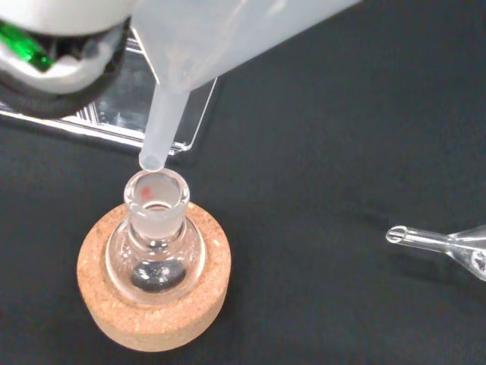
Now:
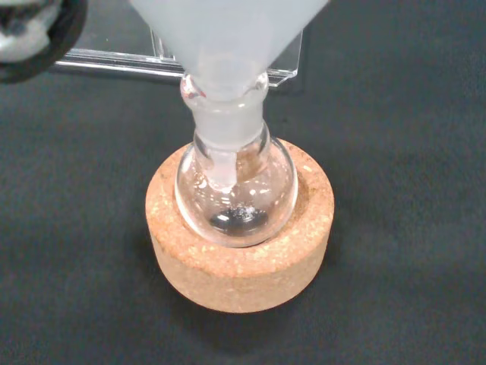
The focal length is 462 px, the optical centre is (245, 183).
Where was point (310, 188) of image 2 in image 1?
[213, 262]
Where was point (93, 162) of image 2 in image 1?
[50, 196]
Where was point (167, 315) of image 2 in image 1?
[84, 344]
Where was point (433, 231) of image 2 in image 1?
[314, 302]
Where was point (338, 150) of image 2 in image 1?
[258, 215]
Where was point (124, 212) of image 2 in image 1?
[67, 248]
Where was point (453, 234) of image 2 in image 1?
[330, 308]
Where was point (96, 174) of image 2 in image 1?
[50, 208]
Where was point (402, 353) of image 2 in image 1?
out of view
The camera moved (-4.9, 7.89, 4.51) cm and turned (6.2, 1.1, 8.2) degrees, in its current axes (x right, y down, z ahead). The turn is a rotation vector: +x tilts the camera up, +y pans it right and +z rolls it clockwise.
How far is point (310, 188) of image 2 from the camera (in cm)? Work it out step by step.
In image 1: (213, 262)
Lens distortion: small
Corrected for the turn = (213, 262) rotated by (-6.2, -1.1, -8.2) degrees = (219, 319)
Disparity in y = 319 - 188 = 131 px
Pixels from centre = 319 - 183 = 136 px
Depth = (focal length * move down - pixels from centre * move ahead) / disparity = (462 * 7.89 - 136 * 4.51) / 131 = (3645.18 - 613.36) / 131 = 3031.82 / 131 = 23.1 cm
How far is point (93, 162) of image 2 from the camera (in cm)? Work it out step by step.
In image 1: (50, 196)
Lens distortion: small
Corrected for the turn = (50, 196) rotated by (-6.2, -1.1, -8.2) degrees = (45, 276)
Disparity in y = 276 - 162 = 114 px
Pixels from centre = 276 - 183 = 93 px
Depth = (focal length * move down - pixels from centre * move ahead) / disparity = (462 * 7.89 - 93 * 4.51) / 114 = (3645.18 - 419.43) / 114 = 3225.75 / 114 = 28.3 cm
